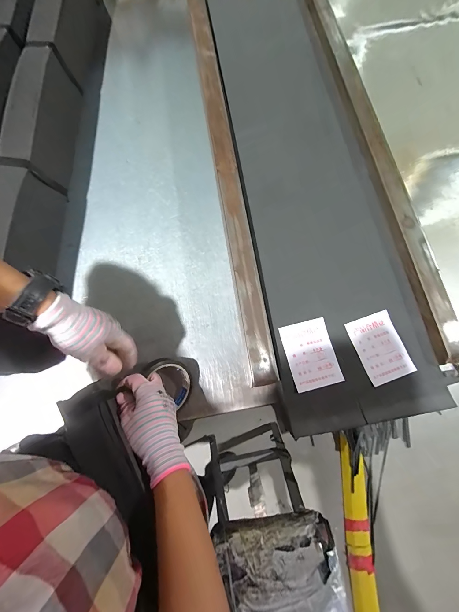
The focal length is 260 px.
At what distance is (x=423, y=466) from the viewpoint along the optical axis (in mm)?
1242

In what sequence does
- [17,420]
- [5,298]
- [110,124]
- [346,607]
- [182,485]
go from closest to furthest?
[5,298] < [182,485] < [346,607] < [17,420] < [110,124]

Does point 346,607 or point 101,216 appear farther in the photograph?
point 101,216

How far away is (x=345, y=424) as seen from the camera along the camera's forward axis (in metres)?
0.381

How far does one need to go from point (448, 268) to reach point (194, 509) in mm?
590

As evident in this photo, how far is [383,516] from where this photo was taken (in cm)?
126.2

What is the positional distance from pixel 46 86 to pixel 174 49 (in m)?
0.309

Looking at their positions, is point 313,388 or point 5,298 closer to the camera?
point 5,298

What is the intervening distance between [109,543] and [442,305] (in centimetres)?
53.0

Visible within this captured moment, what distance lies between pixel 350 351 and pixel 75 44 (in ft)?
3.002

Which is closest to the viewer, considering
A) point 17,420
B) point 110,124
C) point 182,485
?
point 182,485

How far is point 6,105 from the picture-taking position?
1.584 ft

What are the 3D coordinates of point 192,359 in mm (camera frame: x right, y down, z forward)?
(-67, 96, 468)

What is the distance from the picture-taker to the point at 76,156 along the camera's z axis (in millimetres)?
577

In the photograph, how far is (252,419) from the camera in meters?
1.192

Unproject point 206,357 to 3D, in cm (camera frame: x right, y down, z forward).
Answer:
(-4.2, 9.4, 46.9)

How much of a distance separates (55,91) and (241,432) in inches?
50.88

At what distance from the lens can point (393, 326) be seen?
420mm

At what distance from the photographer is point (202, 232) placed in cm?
53.5

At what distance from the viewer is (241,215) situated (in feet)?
1.485

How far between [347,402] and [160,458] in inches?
10.82

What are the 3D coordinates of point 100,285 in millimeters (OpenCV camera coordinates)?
(-249, -40, 498)

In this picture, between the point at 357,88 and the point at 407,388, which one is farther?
the point at 357,88
